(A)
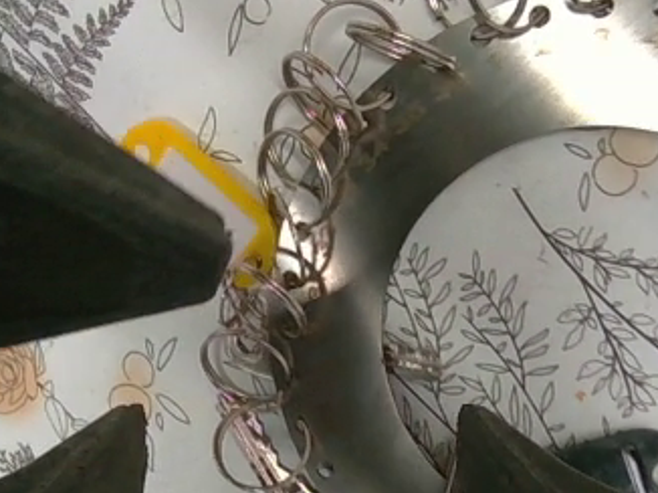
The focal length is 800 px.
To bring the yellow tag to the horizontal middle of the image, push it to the right.
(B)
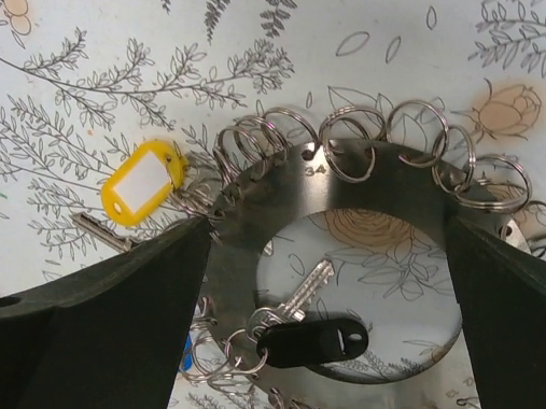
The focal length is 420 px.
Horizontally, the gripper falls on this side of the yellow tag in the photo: right
